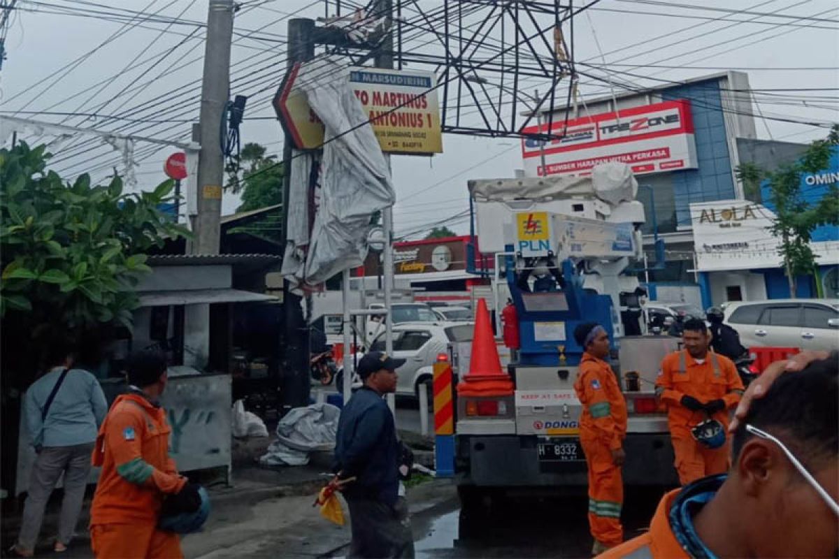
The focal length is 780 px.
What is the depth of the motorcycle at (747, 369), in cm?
835.9
